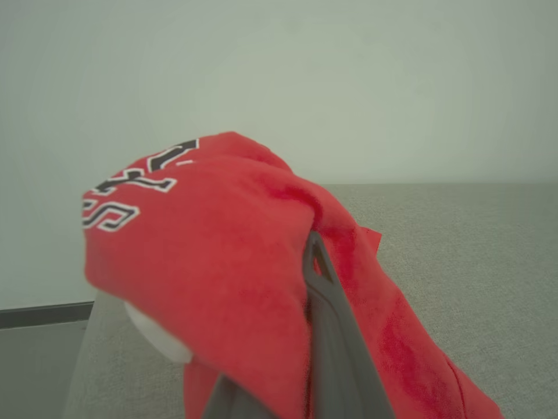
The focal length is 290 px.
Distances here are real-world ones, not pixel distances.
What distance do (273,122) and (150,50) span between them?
14.6 cm

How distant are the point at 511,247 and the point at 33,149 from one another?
56.7 cm

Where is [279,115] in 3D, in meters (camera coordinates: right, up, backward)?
(0.001, 0.117, -0.366)

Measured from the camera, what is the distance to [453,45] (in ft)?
1.061

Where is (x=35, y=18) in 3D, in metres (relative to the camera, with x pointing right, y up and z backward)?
(-0.226, 0.177, -0.286)

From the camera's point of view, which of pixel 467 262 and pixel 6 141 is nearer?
pixel 467 262

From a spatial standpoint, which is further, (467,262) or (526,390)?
(467,262)

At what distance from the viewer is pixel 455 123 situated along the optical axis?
0.389 metres

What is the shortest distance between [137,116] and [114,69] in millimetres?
51

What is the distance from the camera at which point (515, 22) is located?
1.010ft

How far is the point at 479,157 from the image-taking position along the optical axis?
1.431 ft

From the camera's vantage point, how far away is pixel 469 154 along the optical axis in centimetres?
42.7

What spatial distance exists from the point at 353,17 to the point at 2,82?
37.0 cm

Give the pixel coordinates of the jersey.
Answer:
(201, 244)

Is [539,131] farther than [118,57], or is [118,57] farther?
[539,131]

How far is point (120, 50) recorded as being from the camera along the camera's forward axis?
0.310m

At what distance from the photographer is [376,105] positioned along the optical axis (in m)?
0.365

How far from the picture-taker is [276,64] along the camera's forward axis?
329 mm
